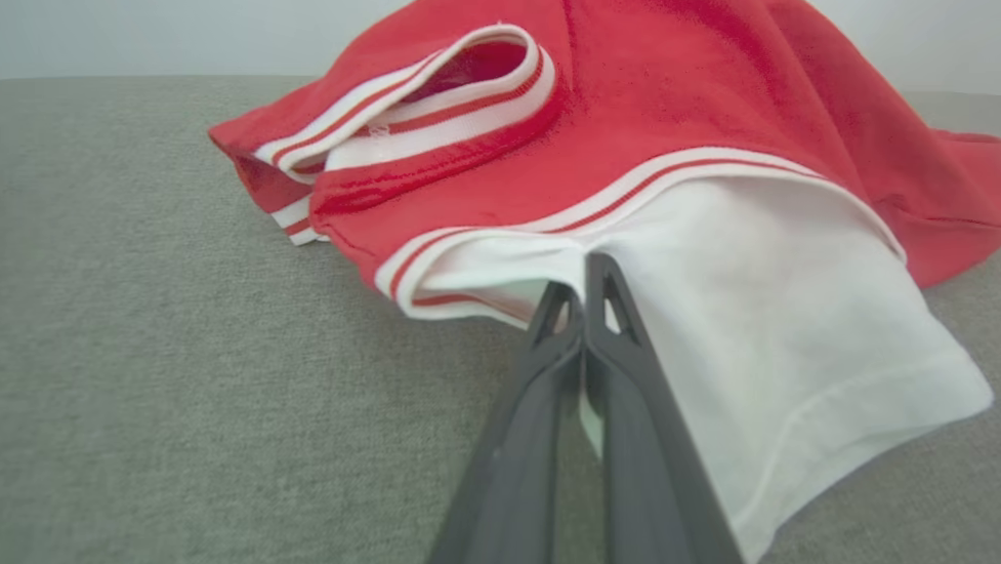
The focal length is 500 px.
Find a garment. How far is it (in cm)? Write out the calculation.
Pixel: (610, 99)
Endpoints: (398, 11), (971, 414)
Size in the image = sqrt((971 - 398)**2 + (414 - 11)**2) = 701 px
True size ~ 21.8 cm
Depth = focal length * true size / size in the image = 500 * 21.8 / 701 = 15.5 cm
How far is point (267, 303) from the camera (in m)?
0.173
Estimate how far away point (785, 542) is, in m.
0.144
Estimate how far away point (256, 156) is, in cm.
16.2
